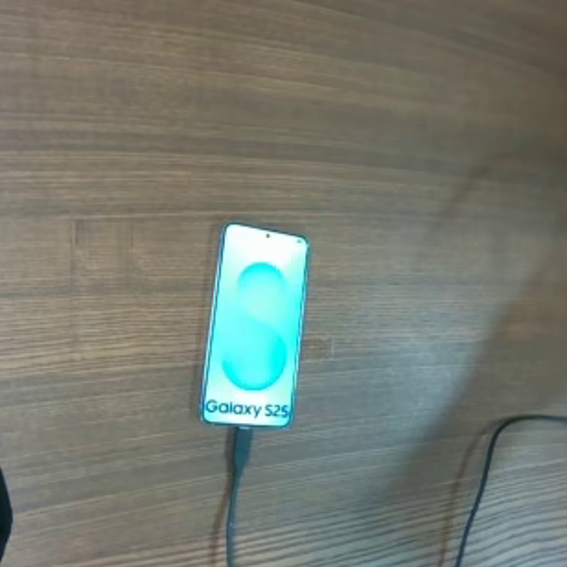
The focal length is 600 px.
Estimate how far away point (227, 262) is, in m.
0.436
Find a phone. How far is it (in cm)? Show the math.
Position in the image: (258, 304)
Endpoints: (244, 427), (266, 229)
Size in pixels = √((266 - 244)² + (427 - 229)²) = 199 px
True size ≈ 14.6 cm
Distance = focal length · true size / size in pixels = 600 · 14.6 / 199 = 44.0 cm
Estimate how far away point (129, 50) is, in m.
0.423
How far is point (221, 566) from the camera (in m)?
0.418
